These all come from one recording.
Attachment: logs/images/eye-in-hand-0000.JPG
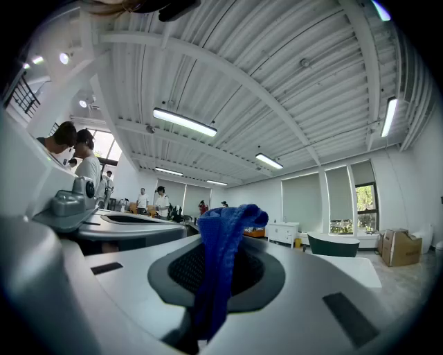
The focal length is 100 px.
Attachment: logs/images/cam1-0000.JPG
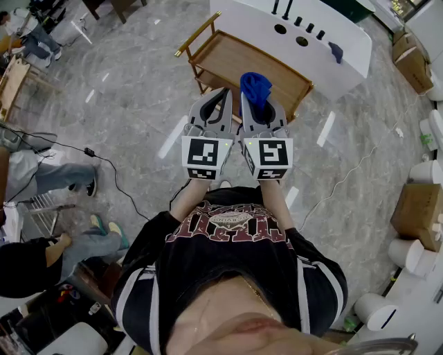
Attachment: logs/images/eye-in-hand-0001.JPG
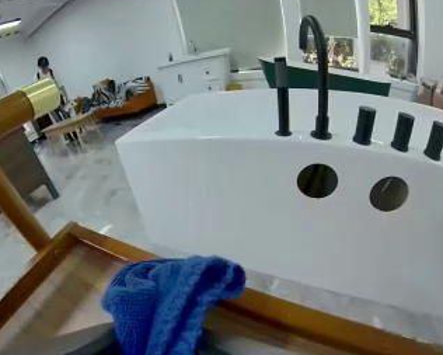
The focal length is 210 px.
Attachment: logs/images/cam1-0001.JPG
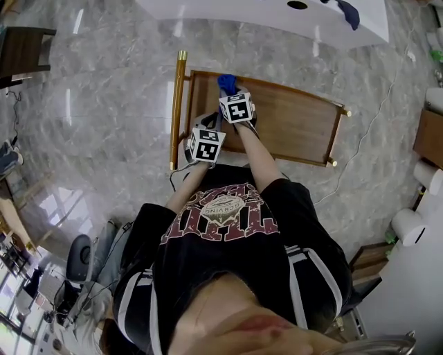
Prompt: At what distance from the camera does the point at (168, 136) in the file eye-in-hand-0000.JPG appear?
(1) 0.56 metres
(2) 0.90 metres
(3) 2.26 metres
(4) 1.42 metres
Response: 3

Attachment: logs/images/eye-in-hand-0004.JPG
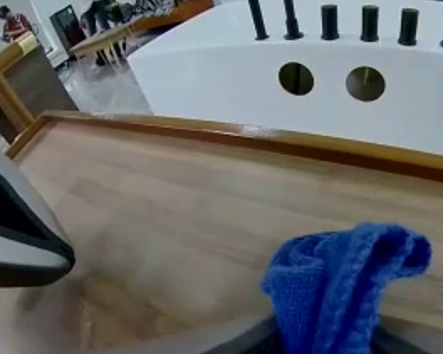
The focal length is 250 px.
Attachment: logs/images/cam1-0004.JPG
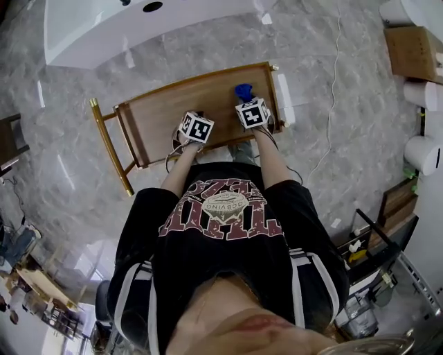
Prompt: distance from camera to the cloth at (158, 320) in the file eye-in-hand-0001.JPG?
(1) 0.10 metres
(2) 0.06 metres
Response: 2

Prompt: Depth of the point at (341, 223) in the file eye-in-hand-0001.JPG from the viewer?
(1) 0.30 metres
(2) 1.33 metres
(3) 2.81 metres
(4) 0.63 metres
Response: 4

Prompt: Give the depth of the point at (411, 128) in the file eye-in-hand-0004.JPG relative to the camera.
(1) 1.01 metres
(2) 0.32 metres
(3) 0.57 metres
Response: 3

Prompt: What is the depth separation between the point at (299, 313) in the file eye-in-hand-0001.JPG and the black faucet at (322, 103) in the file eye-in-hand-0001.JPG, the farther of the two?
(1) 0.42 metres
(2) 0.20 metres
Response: 1

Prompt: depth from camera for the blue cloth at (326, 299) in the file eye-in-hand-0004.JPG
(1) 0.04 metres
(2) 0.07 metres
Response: 2

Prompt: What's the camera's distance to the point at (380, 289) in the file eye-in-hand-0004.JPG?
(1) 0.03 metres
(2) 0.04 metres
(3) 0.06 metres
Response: 3

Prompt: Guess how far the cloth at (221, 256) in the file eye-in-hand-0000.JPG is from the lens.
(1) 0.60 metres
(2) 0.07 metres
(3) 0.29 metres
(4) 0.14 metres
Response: 2

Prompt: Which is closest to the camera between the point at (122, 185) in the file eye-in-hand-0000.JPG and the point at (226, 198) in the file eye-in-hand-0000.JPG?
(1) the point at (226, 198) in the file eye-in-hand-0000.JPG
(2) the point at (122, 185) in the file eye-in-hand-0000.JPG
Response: 2

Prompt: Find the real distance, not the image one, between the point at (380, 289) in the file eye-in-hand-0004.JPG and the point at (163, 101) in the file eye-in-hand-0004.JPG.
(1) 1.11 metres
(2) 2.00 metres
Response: 1

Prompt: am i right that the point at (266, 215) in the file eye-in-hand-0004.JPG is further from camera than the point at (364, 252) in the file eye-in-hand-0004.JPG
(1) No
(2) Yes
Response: 2

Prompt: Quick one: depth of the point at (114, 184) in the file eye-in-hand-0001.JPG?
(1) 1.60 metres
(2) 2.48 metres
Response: 1

